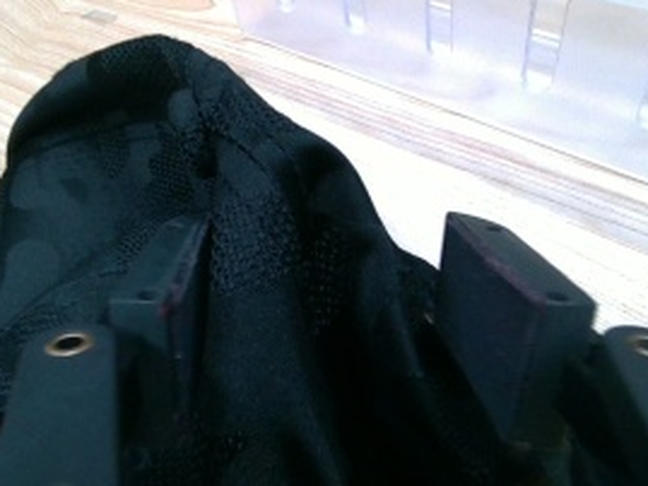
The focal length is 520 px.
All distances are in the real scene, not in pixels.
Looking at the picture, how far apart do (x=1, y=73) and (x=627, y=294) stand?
0.323m

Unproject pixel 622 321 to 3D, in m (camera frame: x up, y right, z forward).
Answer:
(-0.025, 0.094, 0.171)

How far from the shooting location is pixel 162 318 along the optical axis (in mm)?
71

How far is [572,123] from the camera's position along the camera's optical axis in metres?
0.194

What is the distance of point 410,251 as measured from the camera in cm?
19.4

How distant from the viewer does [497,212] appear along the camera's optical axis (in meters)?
0.198

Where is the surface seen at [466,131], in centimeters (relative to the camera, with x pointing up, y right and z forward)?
(4.6, 5.8, 22.0)

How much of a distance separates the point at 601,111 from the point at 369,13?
9.3 cm

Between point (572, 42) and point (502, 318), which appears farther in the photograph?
point (572, 42)

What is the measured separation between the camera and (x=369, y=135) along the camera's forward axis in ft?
0.743

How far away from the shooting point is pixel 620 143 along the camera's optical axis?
7.43 inches

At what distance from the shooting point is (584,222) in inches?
7.58

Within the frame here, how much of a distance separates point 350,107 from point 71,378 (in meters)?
0.197

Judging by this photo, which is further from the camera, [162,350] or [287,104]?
[287,104]

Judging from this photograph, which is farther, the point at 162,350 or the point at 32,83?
the point at 32,83

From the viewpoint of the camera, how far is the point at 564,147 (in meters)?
0.205

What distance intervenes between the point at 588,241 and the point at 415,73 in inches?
3.69

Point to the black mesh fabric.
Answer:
(258, 309)
